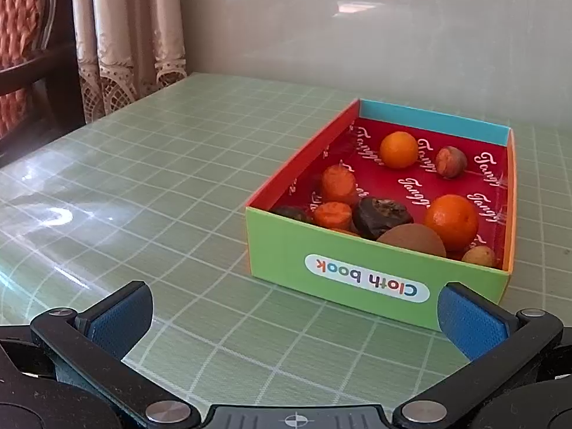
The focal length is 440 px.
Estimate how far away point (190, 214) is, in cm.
36.6
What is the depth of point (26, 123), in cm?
78.4
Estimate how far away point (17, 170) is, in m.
0.43
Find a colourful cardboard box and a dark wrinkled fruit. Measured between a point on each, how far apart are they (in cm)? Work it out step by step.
Colourful cardboard box: at (373, 274), depth ≈ 24.9 cm
Dark wrinkled fruit: at (382, 214), depth ≈ 31.8 cm
Offset across the image ≈ 3.5 cm
Depth offset = 31.8 - 24.9 = 6.9 cm
Total distance = √(offset across the image² + depth offset²) = √(3.5² + 6.9²) = 7.7 cm
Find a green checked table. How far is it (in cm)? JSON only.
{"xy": [122, 175], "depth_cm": 42.6}
